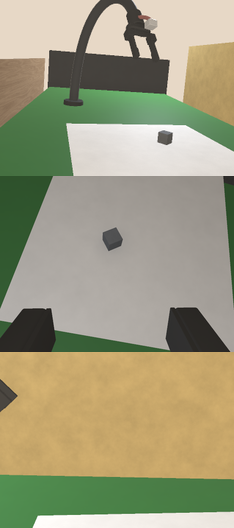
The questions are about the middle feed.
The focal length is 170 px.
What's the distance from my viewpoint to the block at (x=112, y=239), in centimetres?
34.3
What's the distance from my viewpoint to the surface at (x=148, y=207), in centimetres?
41.7
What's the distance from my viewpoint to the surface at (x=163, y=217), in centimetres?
41.1
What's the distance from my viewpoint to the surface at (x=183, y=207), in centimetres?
42.7
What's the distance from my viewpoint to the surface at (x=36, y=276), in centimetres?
33.2
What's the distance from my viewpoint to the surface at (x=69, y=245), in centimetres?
36.2
